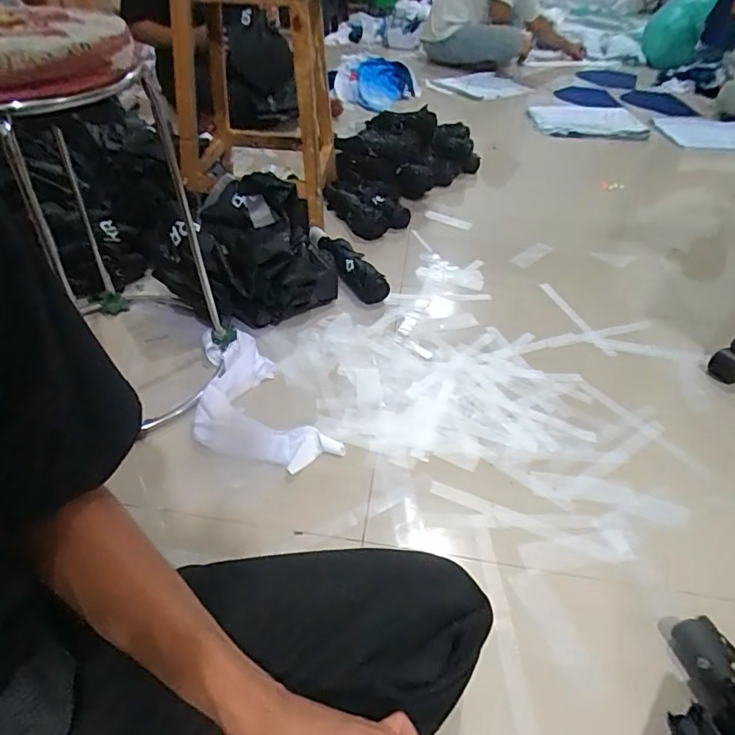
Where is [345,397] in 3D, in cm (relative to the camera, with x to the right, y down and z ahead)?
(-3.5, 4.9, 82.3)

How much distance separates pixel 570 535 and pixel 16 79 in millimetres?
779

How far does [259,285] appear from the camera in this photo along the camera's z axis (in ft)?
3.027

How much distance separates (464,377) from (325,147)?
78.4 centimetres

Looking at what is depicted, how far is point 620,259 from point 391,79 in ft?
4.839

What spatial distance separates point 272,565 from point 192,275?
21.01 inches

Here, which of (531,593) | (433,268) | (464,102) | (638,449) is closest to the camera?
(531,593)

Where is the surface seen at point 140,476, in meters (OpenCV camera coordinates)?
(-0.309, 0.149, 0.693)

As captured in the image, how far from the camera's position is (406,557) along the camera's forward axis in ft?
1.706

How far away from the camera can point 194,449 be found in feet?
2.390

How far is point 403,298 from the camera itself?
103.0 cm

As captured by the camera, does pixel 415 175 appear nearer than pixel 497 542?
No

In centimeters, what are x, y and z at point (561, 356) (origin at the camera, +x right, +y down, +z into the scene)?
(34.6, -2.0, 91.7)

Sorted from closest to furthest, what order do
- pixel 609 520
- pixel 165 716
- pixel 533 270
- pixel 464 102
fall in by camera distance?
pixel 165 716
pixel 609 520
pixel 533 270
pixel 464 102

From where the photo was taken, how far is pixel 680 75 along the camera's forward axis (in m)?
2.056

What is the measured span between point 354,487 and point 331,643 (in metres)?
0.265

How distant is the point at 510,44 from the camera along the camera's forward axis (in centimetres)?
217.8

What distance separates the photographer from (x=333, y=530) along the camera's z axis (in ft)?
2.133

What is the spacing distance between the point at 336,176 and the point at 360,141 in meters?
0.117

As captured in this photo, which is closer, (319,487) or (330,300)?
(319,487)

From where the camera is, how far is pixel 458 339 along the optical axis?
3.095 ft

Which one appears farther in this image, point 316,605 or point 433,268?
point 433,268

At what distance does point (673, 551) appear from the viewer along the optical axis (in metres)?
0.643
